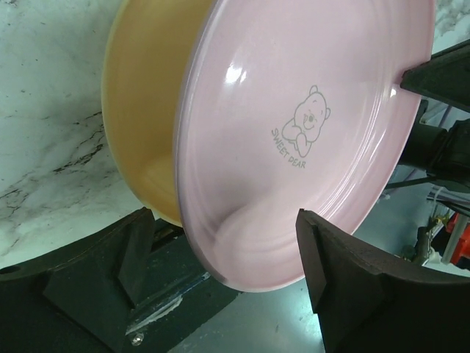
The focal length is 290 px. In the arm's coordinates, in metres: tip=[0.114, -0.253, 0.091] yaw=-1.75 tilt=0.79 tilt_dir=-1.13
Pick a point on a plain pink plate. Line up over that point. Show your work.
Plain pink plate: pixel (296, 118)
Going straight down, the gripper lands at: (224, 216)
Offset right in the image: about 0.053 m
Offset up in the image: about 0.042 m
Image right, in the arm's axes = (cos(yaw), sin(yaw)) = (cos(-1.75), sin(-1.75)) = (-0.178, -0.984)
Image up, in the arm's axes = (-sin(yaw), cos(yaw)) = (0.984, -0.178)
Move = offset right * image right + offset up * image up = 0.053 * (-0.178, -0.984) + 0.042 * (0.984, -0.178) = (0.032, -0.060) m
Target = tip + move = (0.114, -0.253) + (0.032, -0.060) = (0.146, -0.313) m
Distance to move = sqrt(0.032^2 + (-0.060)^2) = 0.068 m
Lined up before the move (within 0.02 m)? 0.068 >= 0.02, so no
